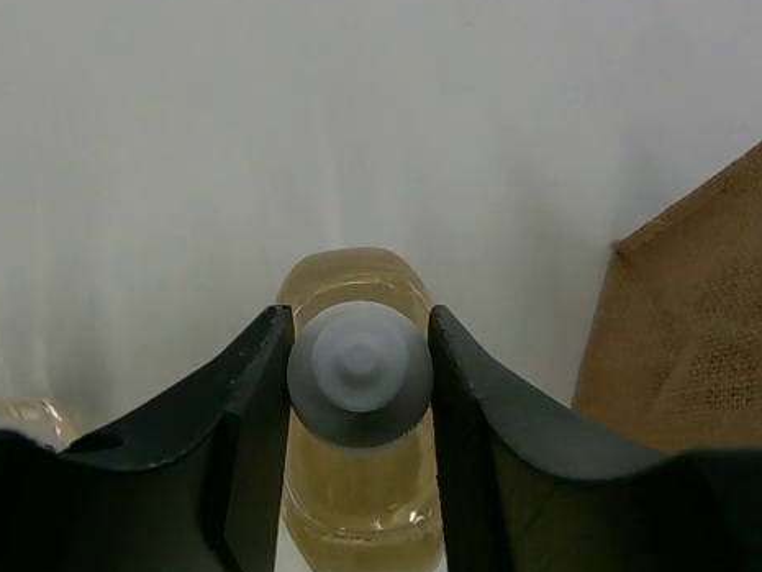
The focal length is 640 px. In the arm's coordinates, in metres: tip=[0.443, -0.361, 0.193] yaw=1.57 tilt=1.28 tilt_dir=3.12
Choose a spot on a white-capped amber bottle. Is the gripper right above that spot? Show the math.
White-capped amber bottle: at (361, 500)
Going straight down, the gripper lands at: (356, 322)
Offset right in the image ~ 0.002 m
Offset up in the image ~ -0.038 m
Image right, in the arm's axes = (cos(yaw), sin(yaw)) = (cos(1.57), sin(1.57)) = (0.001, 1.000)
Image up, in the arm's axes = (-sin(yaw), cos(yaw)) = (-1.000, 0.001)
Move = offset right * image right + offset up * image up = 0.002 * (0.001, 1.000) + (-0.038) * (-1.000, 0.001) = (0.038, 0.002) m
New position = tip + move = (0.443, -0.361) + (0.038, 0.002) = (0.481, -0.359) m
Distance to move = sqrt(0.038**2 + 0.002**2) = 0.038 m
Lined up (within 0.02 m)? 0.038 >= 0.02, so no
